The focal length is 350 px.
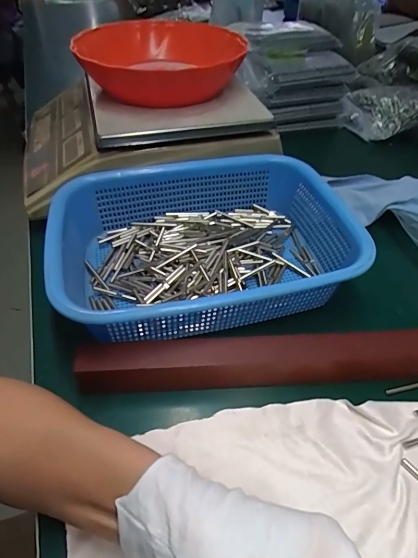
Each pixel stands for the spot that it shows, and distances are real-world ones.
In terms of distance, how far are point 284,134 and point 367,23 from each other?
375 millimetres

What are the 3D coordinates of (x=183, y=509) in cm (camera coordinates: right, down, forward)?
(-1.2, 10.7, 16.2)

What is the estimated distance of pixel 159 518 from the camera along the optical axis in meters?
0.164

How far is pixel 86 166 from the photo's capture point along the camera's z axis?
0.379m

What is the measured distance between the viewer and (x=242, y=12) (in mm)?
672

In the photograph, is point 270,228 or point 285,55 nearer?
point 270,228

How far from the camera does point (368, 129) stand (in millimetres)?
594

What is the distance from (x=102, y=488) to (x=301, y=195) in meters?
0.348

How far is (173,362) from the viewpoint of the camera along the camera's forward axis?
268 millimetres

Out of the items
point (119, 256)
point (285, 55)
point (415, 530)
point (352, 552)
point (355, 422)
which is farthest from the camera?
point (285, 55)

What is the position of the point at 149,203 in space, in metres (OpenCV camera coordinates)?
(-0.069, -0.089, 0.410)

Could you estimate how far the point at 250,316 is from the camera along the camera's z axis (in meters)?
0.318

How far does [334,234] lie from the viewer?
360mm

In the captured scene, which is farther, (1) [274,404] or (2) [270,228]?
(2) [270,228]

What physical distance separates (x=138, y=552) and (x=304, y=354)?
0.594ft

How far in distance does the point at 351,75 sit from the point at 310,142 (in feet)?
0.374

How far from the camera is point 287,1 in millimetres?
1073

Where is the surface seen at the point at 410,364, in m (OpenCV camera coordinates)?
(0.170, 0.072, 0.296)

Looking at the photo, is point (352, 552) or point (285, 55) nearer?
point (352, 552)

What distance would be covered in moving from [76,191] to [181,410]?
0.247 m

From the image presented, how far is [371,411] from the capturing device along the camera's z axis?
0.906ft

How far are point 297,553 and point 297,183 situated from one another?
1.153 ft

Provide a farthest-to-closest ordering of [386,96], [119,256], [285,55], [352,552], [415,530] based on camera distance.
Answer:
[386,96], [285,55], [119,256], [415,530], [352,552]
